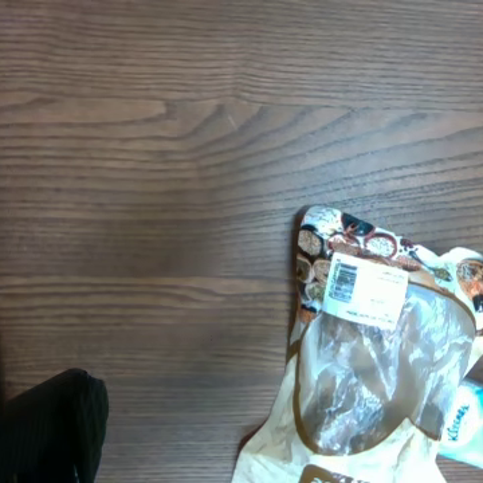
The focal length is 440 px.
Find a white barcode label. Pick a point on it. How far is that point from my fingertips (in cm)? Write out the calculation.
Where the fingertips would meet: at (303, 397), depth: about 9.5 cm
White barcode label: at (366, 283), depth: about 27.0 cm
Ahead = object depth - fingertip depth = 27.0 - 9.5 = 17.5 cm
Right of the fingertips: about 3.7 cm
Down from the fingertips: about -0.8 cm
Distance = sqrt(ahead^2 + right^2 + down^2) = sqrt(17.5^2 + 3.7^2 + (-0.8)^2) = 17.9 cm
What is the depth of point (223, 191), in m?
0.306
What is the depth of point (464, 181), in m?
0.323
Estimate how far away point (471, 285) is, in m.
0.277
